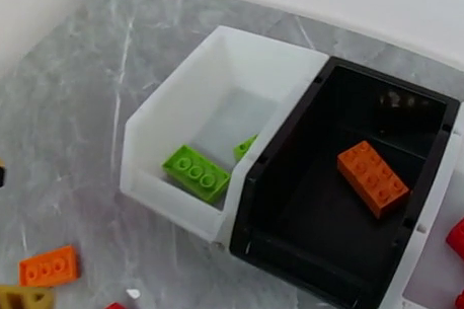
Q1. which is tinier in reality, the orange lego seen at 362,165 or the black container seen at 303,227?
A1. the orange lego

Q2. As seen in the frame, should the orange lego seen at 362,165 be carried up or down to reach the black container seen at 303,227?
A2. down

